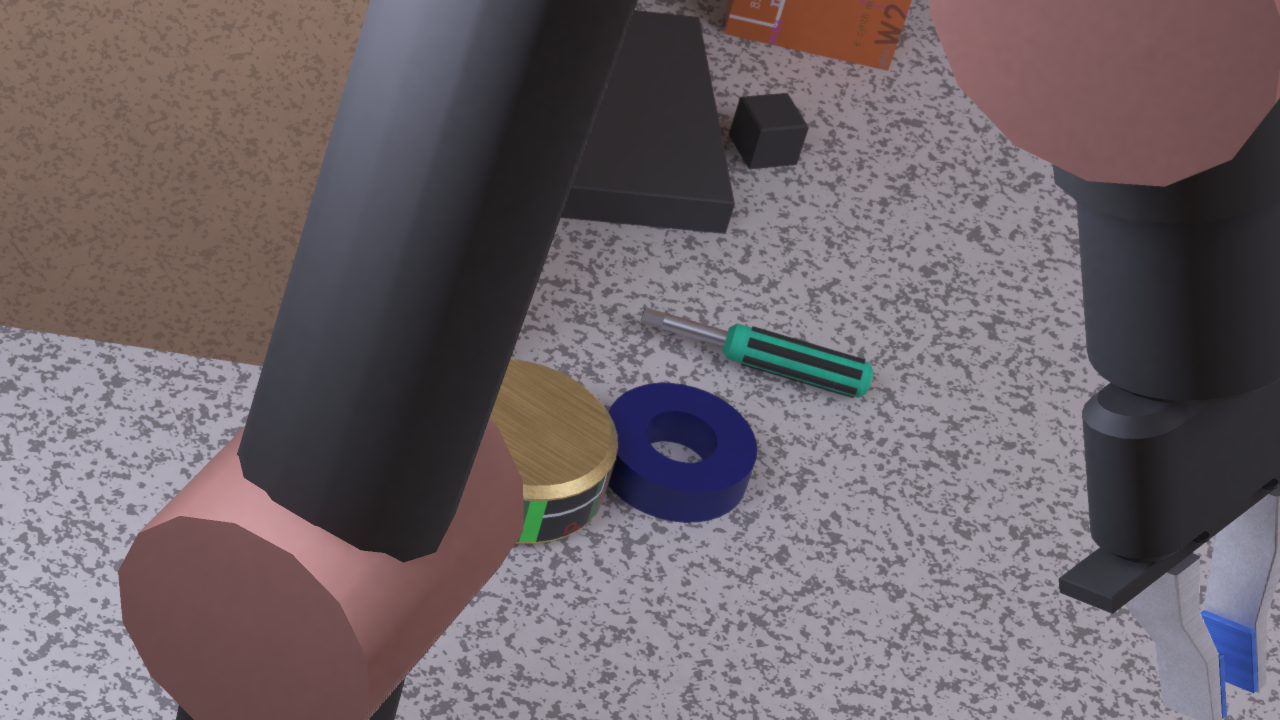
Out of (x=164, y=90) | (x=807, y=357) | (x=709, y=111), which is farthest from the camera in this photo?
(x=709, y=111)

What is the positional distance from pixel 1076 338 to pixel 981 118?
16.1 cm

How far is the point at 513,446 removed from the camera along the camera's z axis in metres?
1.610

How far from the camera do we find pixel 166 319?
5.396ft

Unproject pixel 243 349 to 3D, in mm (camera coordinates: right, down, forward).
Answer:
(-172, -5, 1657)

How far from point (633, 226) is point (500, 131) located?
2.146ft

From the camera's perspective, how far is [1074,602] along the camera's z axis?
5.471 feet

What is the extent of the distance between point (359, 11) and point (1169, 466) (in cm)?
54.9

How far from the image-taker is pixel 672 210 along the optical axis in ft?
5.859

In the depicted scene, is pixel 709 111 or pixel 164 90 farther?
pixel 709 111

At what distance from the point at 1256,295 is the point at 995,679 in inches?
22.84

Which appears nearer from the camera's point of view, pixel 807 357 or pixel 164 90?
pixel 164 90

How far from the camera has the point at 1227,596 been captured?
115.9cm

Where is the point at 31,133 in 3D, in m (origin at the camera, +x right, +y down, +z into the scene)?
(-0.252, -0.094, 1.575)

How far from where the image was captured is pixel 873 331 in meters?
1.772

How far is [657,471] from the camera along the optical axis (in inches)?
64.64

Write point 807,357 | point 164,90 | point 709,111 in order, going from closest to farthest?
point 164,90 < point 807,357 < point 709,111

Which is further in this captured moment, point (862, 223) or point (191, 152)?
point (862, 223)

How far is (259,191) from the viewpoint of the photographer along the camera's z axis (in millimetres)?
1597

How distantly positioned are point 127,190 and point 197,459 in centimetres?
11.8

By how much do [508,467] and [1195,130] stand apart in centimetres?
39.0

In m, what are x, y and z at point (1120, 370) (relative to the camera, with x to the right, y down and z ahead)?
(0.137, 0.003, 1.084)

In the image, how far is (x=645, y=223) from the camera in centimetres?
179.0
